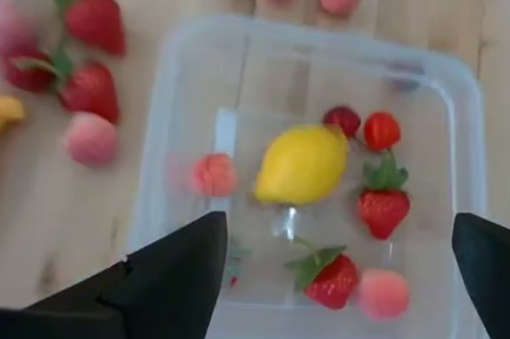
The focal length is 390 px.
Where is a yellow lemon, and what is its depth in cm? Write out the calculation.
Pixel: (301, 165)
Edges: (297, 204), (305, 123)
Span in the image = sqrt((305 - 297)^2 + (204 - 123)^2) = 81 px
Physical span: about 4.6 cm
Depth = focal length * physical span / span in the image = 390 * 4.6 / 81 = 22.1 cm
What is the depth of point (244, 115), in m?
0.253
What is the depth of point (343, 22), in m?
0.284
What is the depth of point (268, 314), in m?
0.232
